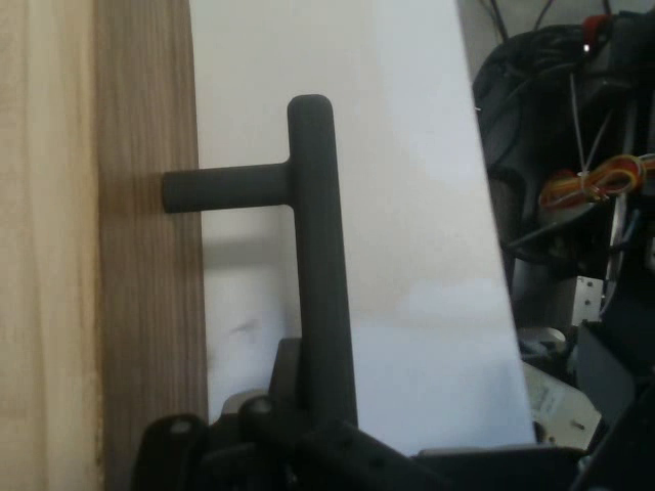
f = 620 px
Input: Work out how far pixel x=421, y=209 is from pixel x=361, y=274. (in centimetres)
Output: 3.7 centimetres.
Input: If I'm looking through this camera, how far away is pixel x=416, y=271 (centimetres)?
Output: 25.6 centimetres.
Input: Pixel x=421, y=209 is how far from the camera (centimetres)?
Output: 26.0 centimetres.
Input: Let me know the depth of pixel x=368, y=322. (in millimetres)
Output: 253 millimetres.
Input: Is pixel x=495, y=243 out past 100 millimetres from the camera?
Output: Yes.
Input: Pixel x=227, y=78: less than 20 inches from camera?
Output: Yes.
